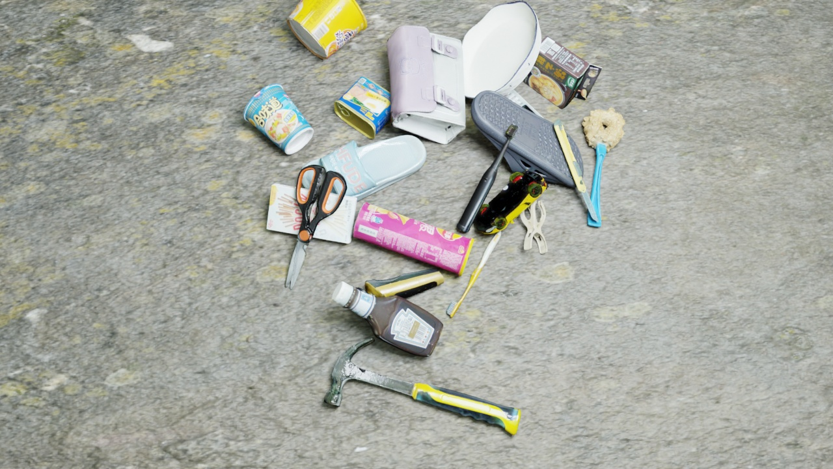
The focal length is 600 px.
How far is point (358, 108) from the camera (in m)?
1.151
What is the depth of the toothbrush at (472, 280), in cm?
109.0
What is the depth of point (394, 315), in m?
0.981
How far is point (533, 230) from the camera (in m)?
1.089
